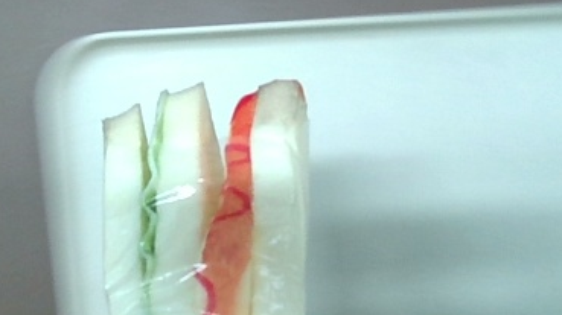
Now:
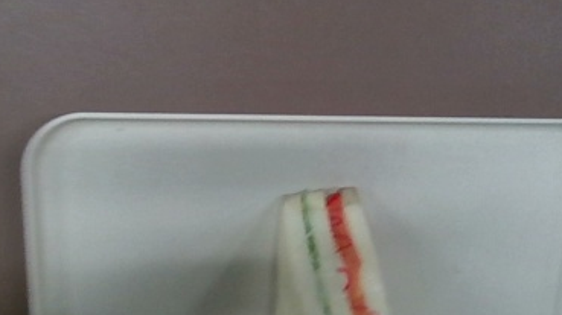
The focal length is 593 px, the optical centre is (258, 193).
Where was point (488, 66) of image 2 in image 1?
out of view
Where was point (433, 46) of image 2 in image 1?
out of view
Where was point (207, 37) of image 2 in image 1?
out of view
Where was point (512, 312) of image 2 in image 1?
out of view
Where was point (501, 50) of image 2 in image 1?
out of view
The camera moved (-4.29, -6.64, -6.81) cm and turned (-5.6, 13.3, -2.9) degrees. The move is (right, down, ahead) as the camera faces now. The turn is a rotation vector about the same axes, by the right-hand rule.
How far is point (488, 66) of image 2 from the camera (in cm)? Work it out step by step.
Same point in image 1: out of view, so can't triangulate
Estimated depth: about 38.0 cm
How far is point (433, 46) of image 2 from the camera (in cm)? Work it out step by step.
Same point in image 1: out of view, so can't triangulate
Estimated depth: about 37.0 cm
